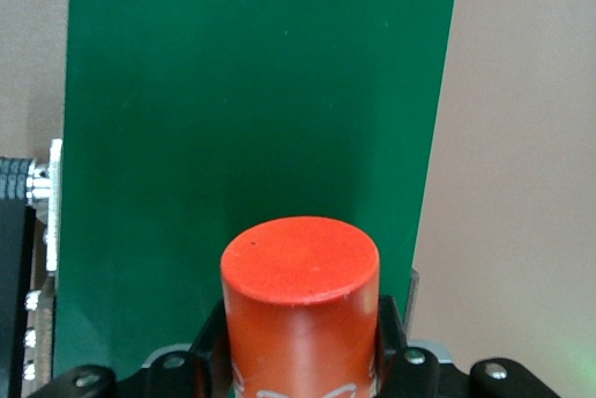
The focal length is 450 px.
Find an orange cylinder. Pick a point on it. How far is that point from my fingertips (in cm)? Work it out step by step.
Where the fingertips would meet: at (307, 320), depth ≈ 16.4 cm
Orange cylinder: at (299, 275), depth ≈ 12.2 cm
Ahead = object depth - fingertip depth = 12.2 - 16.4 = -4.2 cm
Right of the fingertips ≈ 0.1 cm
Down from the fingertips ≈ -2.8 cm
Distance = sqrt(ahead^2 + right^2 + down^2) = sqrt((-4.2)^2 + 0.1^2 + (-2.8)^2) = 5.0 cm
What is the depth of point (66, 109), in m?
0.149
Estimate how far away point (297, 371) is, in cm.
12.1
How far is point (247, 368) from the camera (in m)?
0.126
